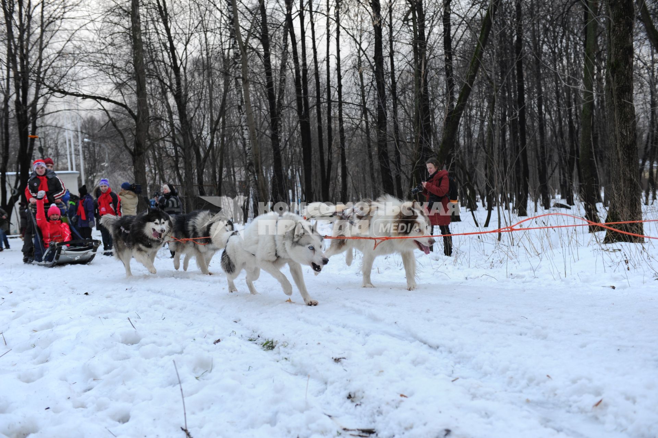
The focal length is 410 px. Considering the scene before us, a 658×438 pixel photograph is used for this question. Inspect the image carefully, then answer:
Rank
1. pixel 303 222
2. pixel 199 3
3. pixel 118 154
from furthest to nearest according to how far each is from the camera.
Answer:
pixel 118 154 → pixel 199 3 → pixel 303 222

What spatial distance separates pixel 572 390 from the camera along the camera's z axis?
94.3 inches

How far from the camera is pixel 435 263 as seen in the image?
791cm

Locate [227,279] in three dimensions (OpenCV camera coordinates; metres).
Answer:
(-1.69, 1.00, 6.84)

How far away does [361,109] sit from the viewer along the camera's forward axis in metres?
18.0

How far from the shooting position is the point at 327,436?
2199mm

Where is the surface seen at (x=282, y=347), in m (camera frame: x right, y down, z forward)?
(-0.39, 1.07, 3.44)

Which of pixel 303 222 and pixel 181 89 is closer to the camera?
pixel 303 222

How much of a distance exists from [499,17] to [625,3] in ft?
15.5

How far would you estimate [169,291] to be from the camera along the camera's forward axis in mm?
6133

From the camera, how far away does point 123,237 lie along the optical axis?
7992 millimetres

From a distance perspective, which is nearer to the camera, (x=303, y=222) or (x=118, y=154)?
(x=303, y=222)

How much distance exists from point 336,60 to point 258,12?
4.87 m

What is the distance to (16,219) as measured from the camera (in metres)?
22.2

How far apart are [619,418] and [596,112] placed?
82.2ft

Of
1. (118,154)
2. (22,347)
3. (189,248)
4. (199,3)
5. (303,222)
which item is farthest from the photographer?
(118,154)

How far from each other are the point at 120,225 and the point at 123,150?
18798 millimetres

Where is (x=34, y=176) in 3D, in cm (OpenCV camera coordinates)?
(-706, -103, 988)

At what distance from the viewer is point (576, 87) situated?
7641mm

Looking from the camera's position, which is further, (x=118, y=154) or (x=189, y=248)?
(x=118, y=154)

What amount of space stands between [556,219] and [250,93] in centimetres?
1083

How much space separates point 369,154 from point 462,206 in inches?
387

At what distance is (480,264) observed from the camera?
7.36 meters
